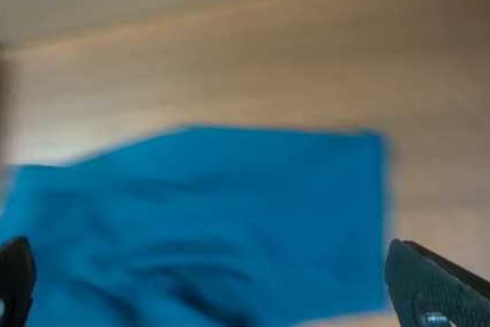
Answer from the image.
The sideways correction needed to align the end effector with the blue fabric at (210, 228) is 0.9 centimeters to the left.
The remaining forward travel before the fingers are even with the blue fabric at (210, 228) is 23.5 centimeters.
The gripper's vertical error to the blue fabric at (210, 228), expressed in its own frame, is 19.3 centimeters down.
